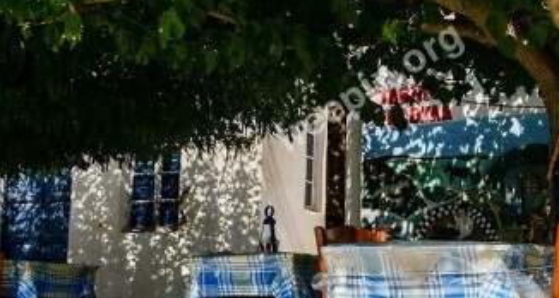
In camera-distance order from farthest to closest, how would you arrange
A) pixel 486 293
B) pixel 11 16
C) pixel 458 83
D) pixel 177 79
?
pixel 177 79, pixel 458 83, pixel 11 16, pixel 486 293

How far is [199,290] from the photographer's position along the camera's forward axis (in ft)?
27.8

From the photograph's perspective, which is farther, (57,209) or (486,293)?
(57,209)

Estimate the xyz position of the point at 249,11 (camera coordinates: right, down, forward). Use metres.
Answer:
(-0.20, -0.96, 7.83)

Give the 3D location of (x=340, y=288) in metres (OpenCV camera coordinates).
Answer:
(0.30, 0.68, 5.47)

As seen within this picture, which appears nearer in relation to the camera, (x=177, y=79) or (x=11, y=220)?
(x=177, y=79)

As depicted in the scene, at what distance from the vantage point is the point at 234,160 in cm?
1562

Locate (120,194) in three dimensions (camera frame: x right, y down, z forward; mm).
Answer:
(-2255, 652, 16409)

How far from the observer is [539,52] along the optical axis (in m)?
8.01

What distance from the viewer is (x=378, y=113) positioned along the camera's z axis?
8.91 m

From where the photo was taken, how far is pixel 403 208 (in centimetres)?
1339

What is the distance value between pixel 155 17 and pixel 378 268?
3.95m

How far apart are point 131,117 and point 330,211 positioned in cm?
243

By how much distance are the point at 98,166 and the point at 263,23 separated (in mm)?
9291

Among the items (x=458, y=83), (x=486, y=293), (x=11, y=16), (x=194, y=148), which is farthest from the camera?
(x=194, y=148)

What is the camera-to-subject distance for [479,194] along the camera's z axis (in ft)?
42.1

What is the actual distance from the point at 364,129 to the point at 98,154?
3247 mm

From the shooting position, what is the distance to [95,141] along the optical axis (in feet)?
42.3

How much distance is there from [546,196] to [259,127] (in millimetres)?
6014

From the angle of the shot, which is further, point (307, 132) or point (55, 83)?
point (307, 132)

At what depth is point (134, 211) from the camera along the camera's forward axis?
16.4m

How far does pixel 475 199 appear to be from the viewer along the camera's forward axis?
1286 centimetres

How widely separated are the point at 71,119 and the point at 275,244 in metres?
3.59
